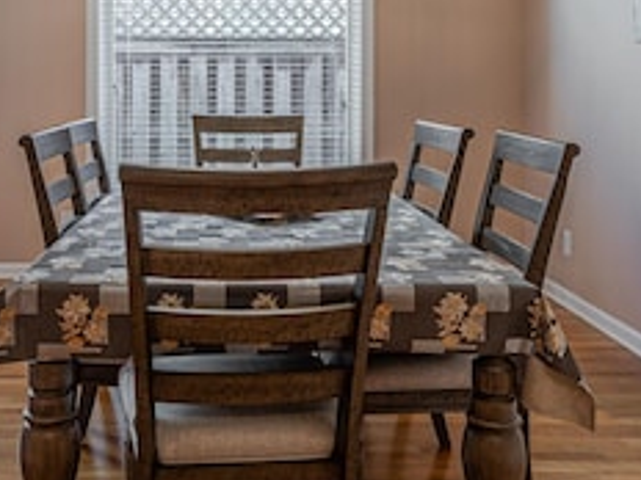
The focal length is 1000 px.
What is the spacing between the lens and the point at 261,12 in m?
5.35

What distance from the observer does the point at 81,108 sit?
5.19m

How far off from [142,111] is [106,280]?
12.1ft

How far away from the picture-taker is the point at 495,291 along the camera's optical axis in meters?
1.83

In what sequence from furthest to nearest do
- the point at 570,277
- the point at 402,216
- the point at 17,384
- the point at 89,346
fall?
1. the point at 570,277
2. the point at 17,384
3. the point at 402,216
4. the point at 89,346

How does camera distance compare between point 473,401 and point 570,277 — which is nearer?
point 473,401

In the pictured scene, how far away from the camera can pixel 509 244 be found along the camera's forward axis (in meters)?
2.45

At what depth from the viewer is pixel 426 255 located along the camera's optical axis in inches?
83.3

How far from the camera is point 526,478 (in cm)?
215

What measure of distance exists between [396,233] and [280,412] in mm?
729

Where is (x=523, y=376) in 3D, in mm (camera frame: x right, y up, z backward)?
(379, -255, -1960)

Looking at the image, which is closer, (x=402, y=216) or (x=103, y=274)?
(x=103, y=274)

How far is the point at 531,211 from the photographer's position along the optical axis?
7.53ft

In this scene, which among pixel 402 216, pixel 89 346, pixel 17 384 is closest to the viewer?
pixel 89 346

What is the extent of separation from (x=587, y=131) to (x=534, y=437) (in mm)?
1907

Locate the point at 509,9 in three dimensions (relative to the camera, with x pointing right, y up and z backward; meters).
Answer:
(1.00, 1.23, -5.35)

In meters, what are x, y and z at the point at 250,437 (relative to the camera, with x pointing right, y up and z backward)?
(-0.12, -0.33, -1.72)

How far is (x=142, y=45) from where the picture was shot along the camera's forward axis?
5.28 metres

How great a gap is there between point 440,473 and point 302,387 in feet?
3.84

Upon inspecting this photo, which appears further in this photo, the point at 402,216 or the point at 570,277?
the point at 570,277

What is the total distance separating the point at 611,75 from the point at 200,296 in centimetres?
302

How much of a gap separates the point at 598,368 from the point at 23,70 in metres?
3.22

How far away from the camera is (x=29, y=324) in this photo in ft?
5.67
